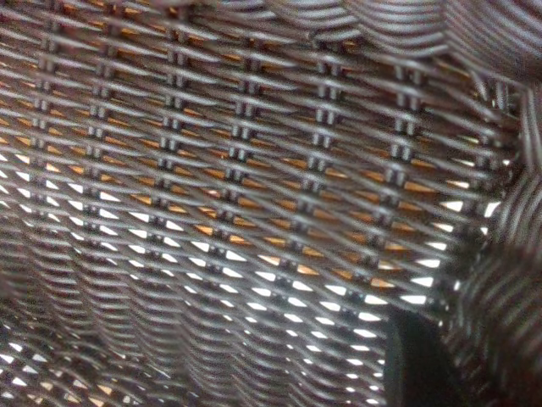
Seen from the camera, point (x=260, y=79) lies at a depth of 14 cm.
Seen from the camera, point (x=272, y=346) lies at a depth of 17 cm.
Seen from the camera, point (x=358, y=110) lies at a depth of 14 cm.
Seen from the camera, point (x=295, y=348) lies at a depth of 16 cm.
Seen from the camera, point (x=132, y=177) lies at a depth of 17 cm.
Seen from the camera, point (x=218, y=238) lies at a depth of 16 cm.
